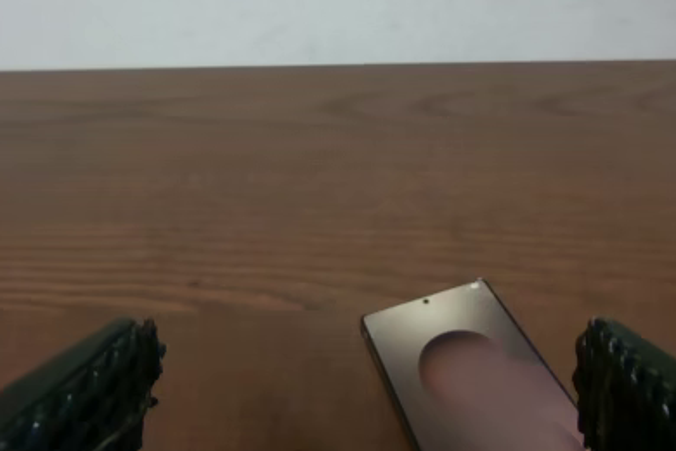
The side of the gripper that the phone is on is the right.
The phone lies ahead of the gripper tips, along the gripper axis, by 11.1cm.
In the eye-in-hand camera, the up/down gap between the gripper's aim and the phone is 15.0cm down.
